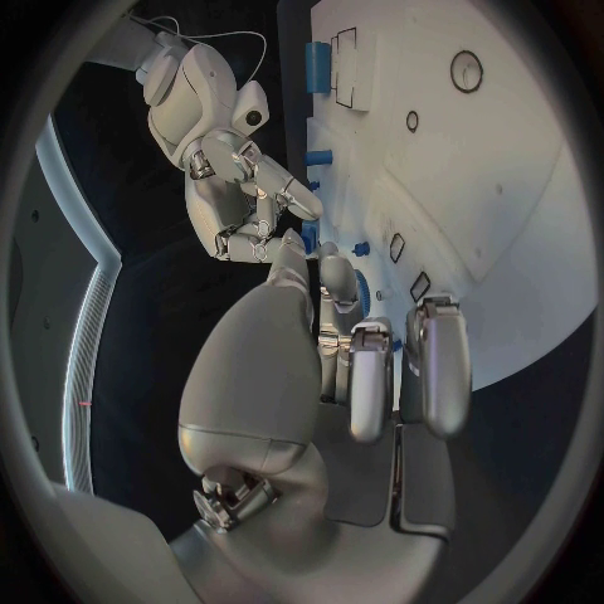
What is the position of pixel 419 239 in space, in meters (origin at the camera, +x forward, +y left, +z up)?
(0.112, -0.088, 0.039)

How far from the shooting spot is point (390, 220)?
0.455 ft

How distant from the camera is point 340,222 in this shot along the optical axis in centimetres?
24.8

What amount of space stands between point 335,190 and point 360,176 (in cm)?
5.8

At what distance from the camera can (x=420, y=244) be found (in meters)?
0.11

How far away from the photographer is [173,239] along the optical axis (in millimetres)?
987

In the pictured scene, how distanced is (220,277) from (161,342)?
0.41m

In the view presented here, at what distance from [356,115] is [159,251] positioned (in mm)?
1403

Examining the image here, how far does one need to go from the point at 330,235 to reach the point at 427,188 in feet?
0.69

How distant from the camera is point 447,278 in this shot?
93 millimetres

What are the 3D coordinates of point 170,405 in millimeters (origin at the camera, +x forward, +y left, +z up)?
(541, 576, -355)

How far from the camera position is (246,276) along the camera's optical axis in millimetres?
780

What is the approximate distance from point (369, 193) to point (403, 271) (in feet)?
0.26

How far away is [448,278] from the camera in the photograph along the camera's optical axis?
92mm

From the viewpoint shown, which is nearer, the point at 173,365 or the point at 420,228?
the point at 420,228

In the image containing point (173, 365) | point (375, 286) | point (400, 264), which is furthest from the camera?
point (173, 365)

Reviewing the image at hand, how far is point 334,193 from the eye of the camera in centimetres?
22.9

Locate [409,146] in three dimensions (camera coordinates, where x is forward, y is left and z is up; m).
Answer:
(0.091, -0.076, 0.091)

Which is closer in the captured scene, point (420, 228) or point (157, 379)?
point (420, 228)

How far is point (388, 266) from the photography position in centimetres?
15.7

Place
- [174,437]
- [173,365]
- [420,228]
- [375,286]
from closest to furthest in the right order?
1. [420,228]
2. [375,286]
3. [174,437]
4. [173,365]

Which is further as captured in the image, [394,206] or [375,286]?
[375,286]

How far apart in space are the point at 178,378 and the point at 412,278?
84.0cm
